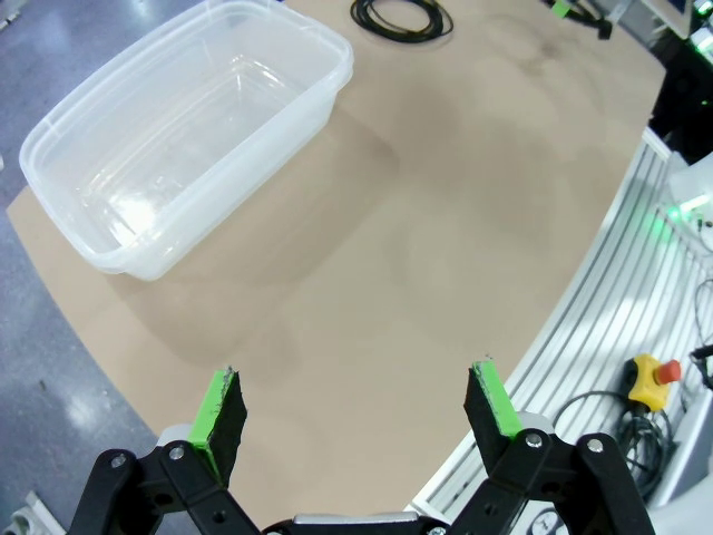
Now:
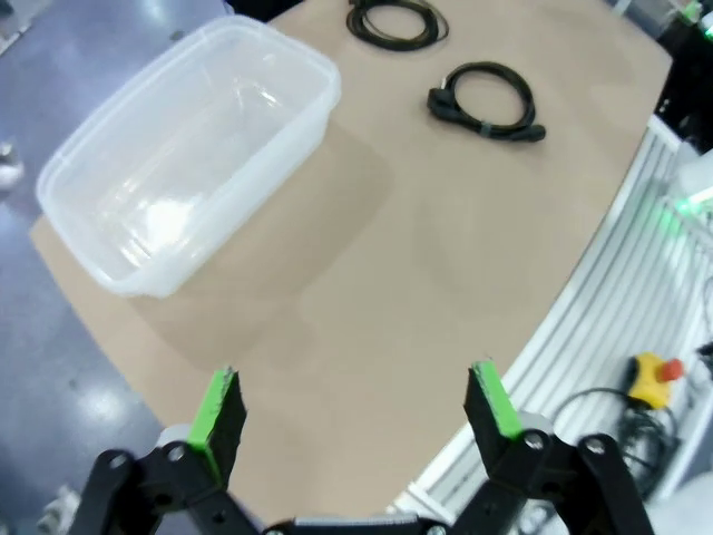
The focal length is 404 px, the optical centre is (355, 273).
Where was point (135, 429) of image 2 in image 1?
[106, 434]
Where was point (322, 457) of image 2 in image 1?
[323, 461]
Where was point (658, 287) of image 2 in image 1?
[652, 291]
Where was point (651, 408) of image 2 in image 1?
[648, 410]
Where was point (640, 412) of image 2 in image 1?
[637, 415]
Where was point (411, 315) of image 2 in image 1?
[419, 308]
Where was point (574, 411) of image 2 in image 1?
[574, 414]
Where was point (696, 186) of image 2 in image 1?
[687, 194]
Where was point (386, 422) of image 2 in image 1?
[392, 423]
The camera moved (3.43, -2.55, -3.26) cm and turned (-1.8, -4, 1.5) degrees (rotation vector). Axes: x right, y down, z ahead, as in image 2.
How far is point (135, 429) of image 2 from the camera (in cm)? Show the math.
In image 1: (106, 434)
Lens distortion: too large to triangulate
Depth ≈ 119.4 cm
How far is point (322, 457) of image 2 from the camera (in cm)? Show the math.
In image 1: (323, 461)
Lens distortion: too large to triangulate
Depth ≈ 40.0 cm
